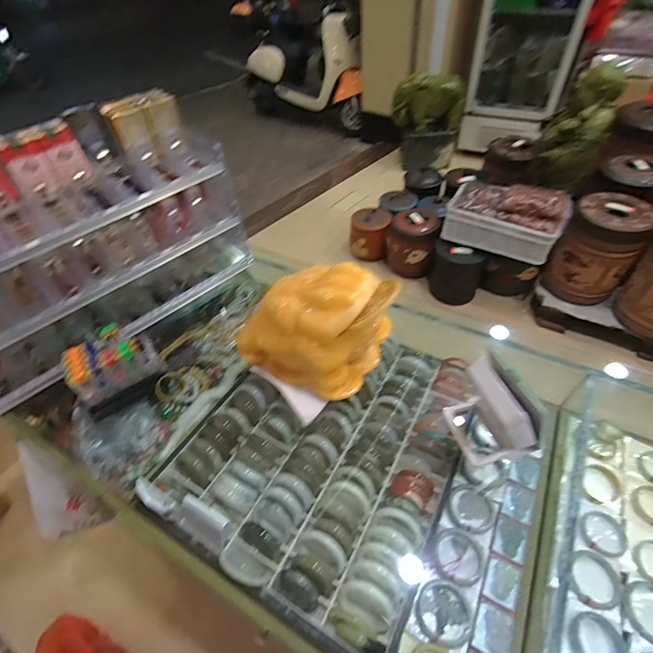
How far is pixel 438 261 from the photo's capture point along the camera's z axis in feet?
6.260

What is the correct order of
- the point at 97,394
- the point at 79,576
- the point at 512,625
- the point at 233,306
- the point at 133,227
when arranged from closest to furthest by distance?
the point at 512,625 → the point at 97,394 → the point at 133,227 → the point at 233,306 → the point at 79,576

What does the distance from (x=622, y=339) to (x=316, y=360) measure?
186.0cm

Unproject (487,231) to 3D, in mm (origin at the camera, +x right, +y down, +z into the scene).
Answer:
(756, -449, 1739)

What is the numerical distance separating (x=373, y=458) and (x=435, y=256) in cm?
149.1

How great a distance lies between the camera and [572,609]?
49.6 centimetres

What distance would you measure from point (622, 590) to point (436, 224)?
1821 mm

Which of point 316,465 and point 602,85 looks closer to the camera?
point 316,465

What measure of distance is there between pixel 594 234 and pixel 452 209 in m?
0.594

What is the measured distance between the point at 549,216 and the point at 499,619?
158.1cm

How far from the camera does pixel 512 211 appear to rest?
64.13 inches

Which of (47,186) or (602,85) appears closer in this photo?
(47,186)

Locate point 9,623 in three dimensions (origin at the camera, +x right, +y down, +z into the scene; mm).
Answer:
(-1047, 983, 1220)

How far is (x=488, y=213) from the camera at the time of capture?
1690 mm

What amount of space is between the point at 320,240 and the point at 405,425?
1688mm

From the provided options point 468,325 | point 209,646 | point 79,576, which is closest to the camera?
point 209,646

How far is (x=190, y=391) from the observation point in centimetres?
75.1

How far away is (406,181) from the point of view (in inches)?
95.18

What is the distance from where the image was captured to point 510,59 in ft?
7.099

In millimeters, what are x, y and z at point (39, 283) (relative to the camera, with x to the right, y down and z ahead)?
(-561, -84, 722)

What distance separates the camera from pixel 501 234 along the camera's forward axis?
1721 mm

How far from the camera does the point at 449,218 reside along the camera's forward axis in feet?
5.878

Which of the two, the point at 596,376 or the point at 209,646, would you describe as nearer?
the point at 596,376
